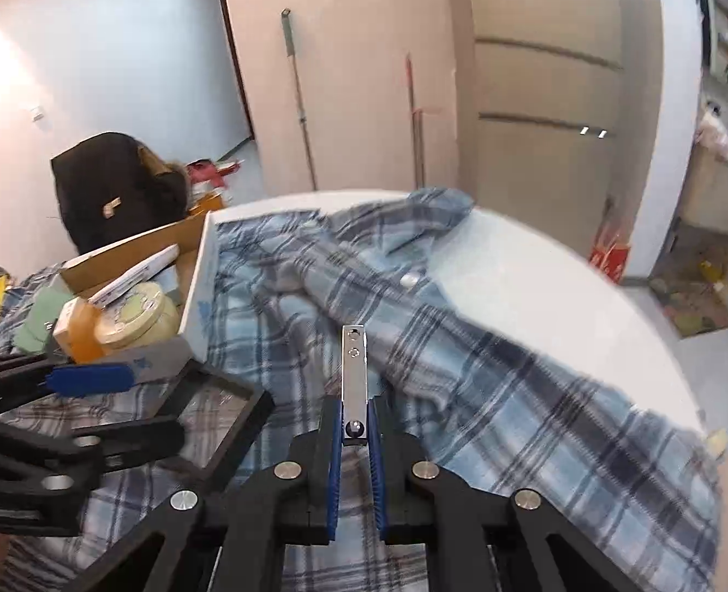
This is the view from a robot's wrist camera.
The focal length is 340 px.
depth to pixel (121, 228) ... 46.2 in
sensor-to-pixel (512, 212) distance ... 42.2 in
farther one between pixel (403, 313) and pixel (360, 136) ... Pixel (360, 136)
camera-to-pixel (419, 75) distance ... 47.0 in
pixel (176, 485) range from camera ... 6.0 in
range pixel (512, 212) to pixel (176, 485) ... 46.8 in
depth reading for pixel (111, 427) ... 3.7 in
pixel (419, 75) → pixel (403, 313) length ... 54.7 in
